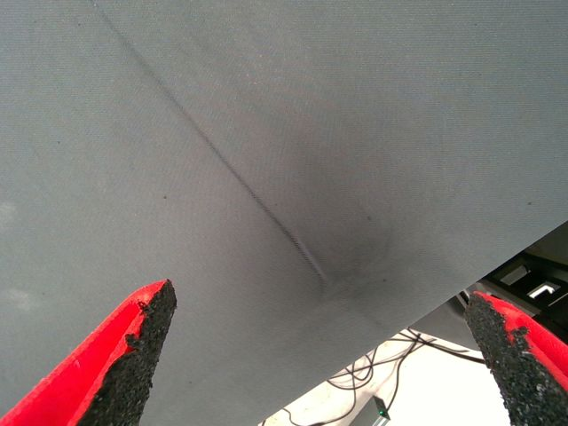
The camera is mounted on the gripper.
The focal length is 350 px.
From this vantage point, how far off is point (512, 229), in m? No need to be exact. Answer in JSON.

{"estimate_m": 0.22}

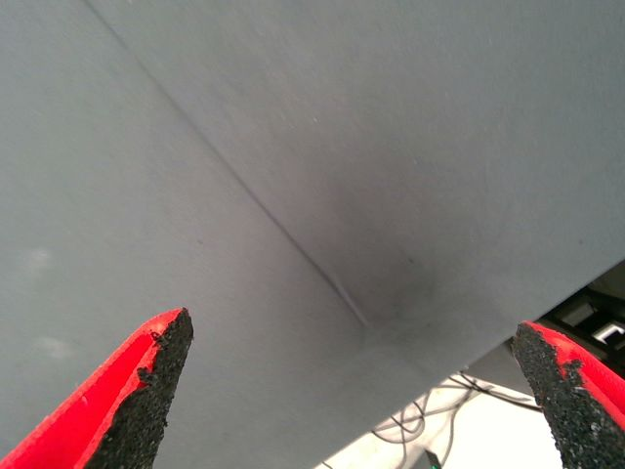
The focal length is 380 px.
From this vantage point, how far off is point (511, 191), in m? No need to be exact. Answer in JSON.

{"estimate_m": 0.22}

